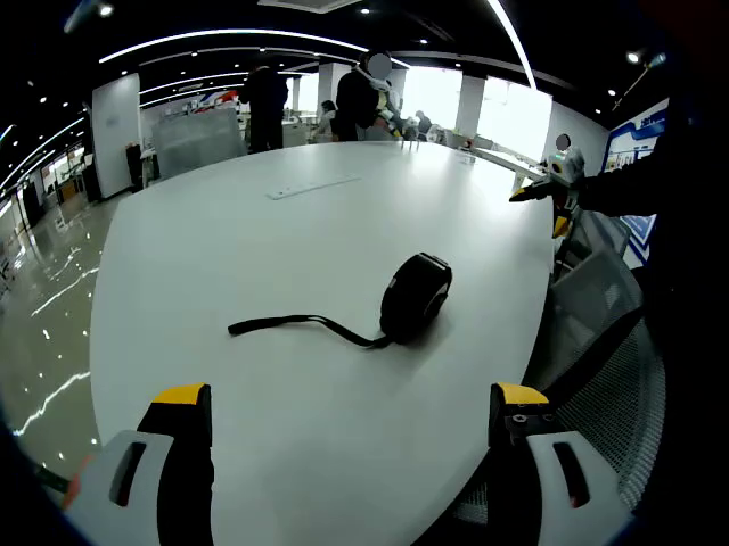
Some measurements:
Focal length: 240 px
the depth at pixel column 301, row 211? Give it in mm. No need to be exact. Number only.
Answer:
495
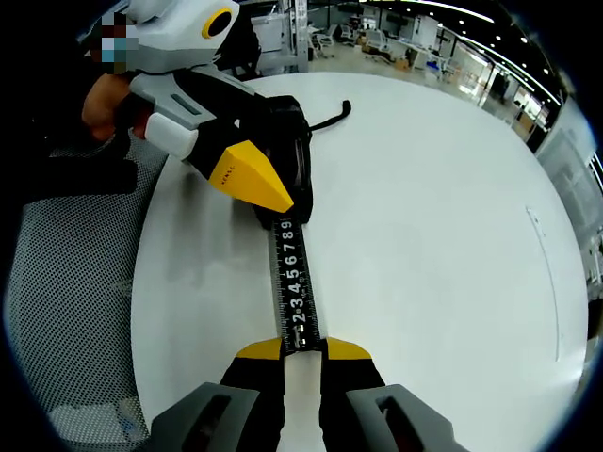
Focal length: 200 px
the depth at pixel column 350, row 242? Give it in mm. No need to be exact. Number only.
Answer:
158
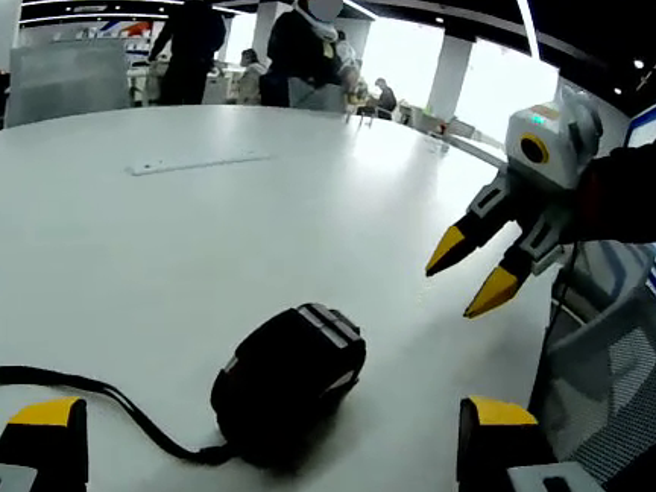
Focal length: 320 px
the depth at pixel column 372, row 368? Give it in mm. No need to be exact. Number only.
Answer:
253
